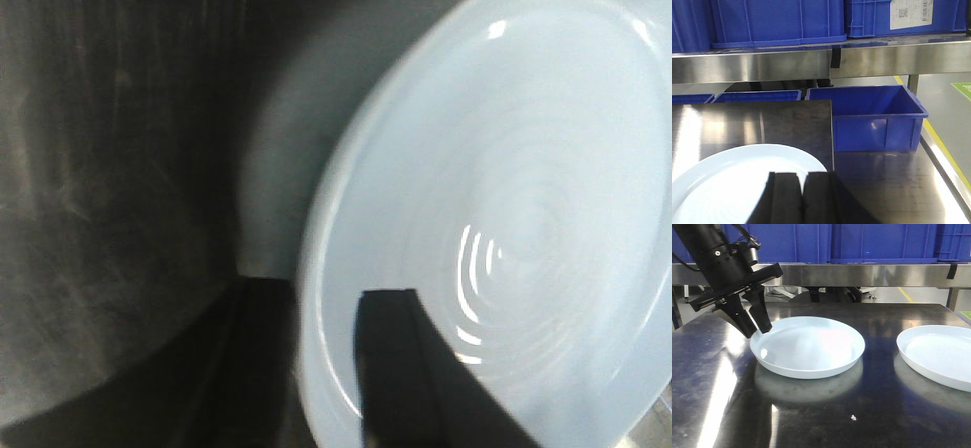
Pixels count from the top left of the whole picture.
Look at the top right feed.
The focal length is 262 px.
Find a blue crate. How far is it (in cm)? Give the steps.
Position in the image: (864, 21)
Opposite edges: (847, 18), (965, 18)
Apparent size = 965 - 847 = 118 px
Physical size ≈ 28.4 cm
Depth = focal length × physical size / apparent size = 262 × 28.4 / 118 = 63.1 cm
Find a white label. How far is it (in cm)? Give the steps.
Position in the image: (909, 13)
Opposite edges: (890, 15), (932, 15)
Apparent size = 932 - 890 = 42 px
Physical size ≈ 10.1 cm
Depth = focal length × physical size / apparent size = 262 × 10.1 / 42 = 63.0 cm
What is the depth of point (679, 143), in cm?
43.8
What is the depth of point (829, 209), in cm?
9.1
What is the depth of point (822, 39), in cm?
67.1
